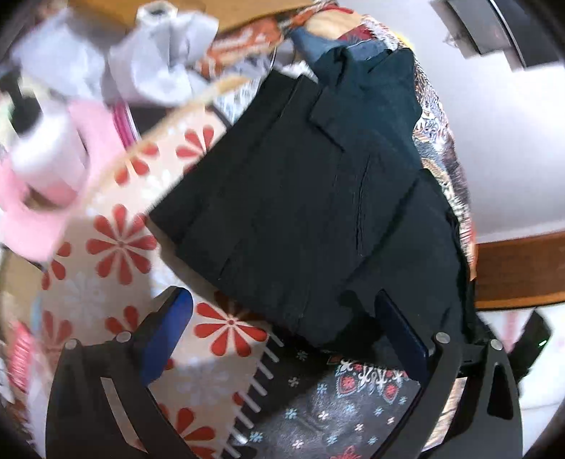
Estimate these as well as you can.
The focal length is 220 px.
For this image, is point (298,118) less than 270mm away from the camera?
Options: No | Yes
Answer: Yes
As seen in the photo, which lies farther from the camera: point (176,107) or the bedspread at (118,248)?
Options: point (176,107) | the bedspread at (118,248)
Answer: point (176,107)
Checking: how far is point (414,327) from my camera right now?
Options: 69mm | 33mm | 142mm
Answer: 69mm
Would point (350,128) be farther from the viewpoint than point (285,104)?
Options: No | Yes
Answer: Yes
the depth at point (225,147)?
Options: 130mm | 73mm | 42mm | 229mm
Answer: 130mm
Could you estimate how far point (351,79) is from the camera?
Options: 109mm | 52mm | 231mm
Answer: 231mm
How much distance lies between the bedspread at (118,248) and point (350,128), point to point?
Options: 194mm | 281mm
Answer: 194mm
